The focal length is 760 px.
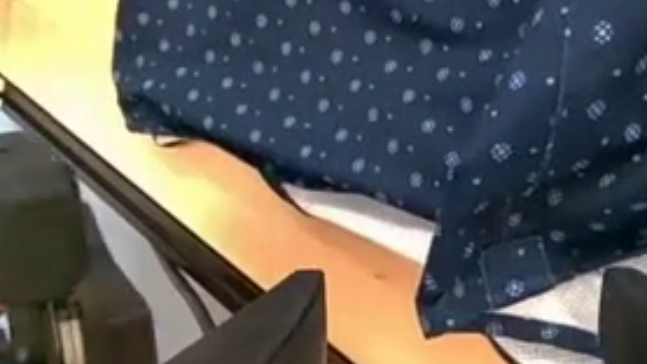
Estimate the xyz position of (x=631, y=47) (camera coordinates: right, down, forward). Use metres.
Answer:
(0.085, -0.037, 0.201)

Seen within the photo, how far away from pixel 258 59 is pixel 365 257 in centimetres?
9.2

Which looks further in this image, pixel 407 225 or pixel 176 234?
pixel 176 234

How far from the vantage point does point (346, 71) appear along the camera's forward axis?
28.6cm

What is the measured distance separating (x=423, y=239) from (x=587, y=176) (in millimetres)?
71

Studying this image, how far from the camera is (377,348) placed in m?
0.294

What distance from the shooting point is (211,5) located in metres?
0.324

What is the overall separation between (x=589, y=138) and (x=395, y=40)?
8.8 centimetres

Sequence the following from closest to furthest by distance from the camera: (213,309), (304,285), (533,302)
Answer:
(304,285)
(533,302)
(213,309)

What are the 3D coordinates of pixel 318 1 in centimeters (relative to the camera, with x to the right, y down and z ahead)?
(-0.1, -6.9, 29.1)

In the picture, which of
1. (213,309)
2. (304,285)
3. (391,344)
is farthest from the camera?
(213,309)

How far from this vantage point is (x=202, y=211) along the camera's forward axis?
360 millimetres

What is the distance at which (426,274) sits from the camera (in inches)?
9.79

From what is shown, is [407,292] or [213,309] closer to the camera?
[407,292]

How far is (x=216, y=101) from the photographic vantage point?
1.057 feet

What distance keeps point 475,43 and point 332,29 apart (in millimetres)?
66

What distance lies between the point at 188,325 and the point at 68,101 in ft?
0.491

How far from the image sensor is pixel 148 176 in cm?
38.7

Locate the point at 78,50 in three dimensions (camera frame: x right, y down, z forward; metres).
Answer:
(-0.129, -0.070, 0.416)

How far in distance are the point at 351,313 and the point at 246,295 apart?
0.063 m

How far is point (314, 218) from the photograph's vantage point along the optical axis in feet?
1.016

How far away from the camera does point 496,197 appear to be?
22.8 cm

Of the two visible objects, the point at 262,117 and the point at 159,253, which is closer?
the point at 262,117
